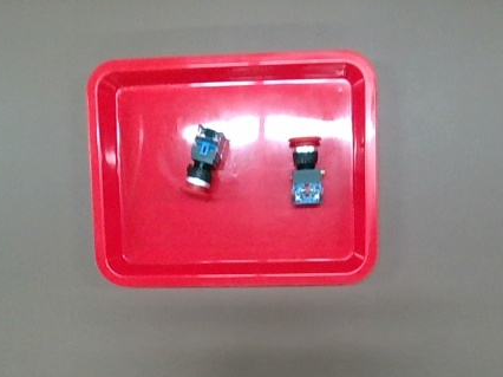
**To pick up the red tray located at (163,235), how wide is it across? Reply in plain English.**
I'd estimate 33.1 cm.

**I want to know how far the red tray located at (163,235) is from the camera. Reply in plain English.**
Looks like 56.5 cm.

